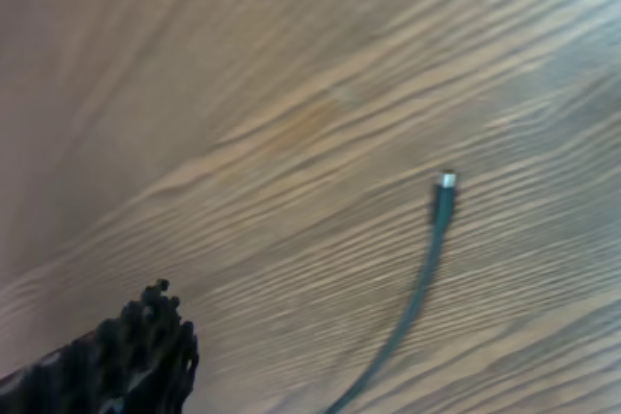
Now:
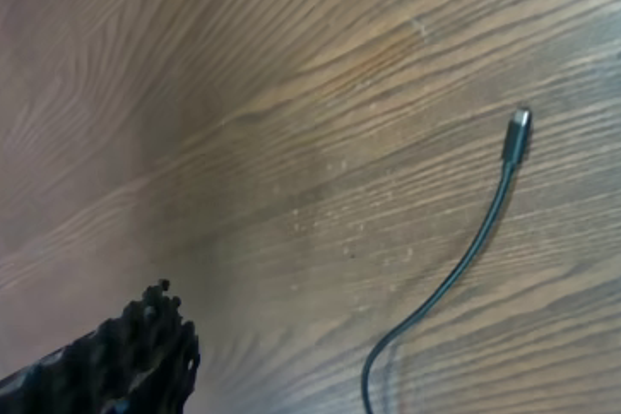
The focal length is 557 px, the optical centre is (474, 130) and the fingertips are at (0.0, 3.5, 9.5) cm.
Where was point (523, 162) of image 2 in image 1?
[452, 224]
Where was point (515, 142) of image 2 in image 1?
[440, 205]
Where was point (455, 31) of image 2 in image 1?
[375, 96]
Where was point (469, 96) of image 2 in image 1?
[393, 161]
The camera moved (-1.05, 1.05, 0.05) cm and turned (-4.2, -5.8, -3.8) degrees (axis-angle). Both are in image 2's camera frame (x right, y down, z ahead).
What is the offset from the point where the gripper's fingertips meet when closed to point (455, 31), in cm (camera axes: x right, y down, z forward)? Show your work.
Match in image 1: (375, 96)
Lens distortion: small
With the camera's turn undone = (375, 96) rotated by (4.2, 5.8, 3.8) degrees = (436, 51)
Shift in y = 51 - 31 = 20 px
Pixels from centre = 51 - 130 = -79 px
Depth = (focal length * move down - pixels from centre * move ahead) / shift = (557 * 1.05 - (-79) * 0.05) / 20 = (584.85 - (-3.95)) / 20 = 588.8 / 20 = 29.4 cm
Right of the camera = (x - centre x) * depth / focal length = (455 - 474) * 29.4 / 557 = -1.0 cm
Down from the camera = (y - centre y) * depth / focal length = (31 - 130) * 29.4 / 557 = -5.2 cm
From the fingertips = (right, down, depth) - fingertips = (-1.0, -5.2, 29.4) - (0.0, 3.5, 9.5) = (-1.0, -8.7, 19.9) cm
Would closing now pinch that exact spot? no
